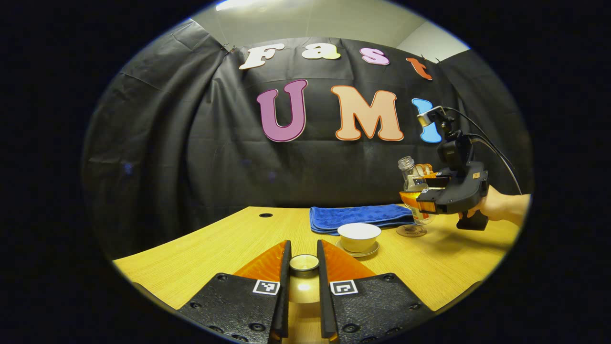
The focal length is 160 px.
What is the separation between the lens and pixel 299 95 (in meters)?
0.635

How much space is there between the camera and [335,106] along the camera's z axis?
64.2 cm

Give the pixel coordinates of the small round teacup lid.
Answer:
[303, 262]

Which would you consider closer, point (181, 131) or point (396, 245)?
point (396, 245)

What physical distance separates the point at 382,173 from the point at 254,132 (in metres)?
0.642

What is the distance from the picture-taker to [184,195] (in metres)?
0.534

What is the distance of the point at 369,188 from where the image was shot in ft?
2.149

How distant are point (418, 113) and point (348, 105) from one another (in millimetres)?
422

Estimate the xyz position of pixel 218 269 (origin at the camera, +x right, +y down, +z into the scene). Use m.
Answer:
(-0.147, 0.181, 0.184)

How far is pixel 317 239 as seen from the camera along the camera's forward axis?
0.345m

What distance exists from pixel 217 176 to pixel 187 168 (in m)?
0.156

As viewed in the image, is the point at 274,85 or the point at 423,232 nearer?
the point at 423,232

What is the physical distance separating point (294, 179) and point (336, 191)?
19.7cm

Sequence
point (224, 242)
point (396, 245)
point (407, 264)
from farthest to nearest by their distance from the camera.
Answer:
point (224, 242) → point (396, 245) → point (407, 264)

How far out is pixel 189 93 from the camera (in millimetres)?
499

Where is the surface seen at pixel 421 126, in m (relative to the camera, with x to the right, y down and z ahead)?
(0.626, -0.300, 0.605)

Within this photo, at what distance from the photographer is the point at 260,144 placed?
0.678m

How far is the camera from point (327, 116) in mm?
647
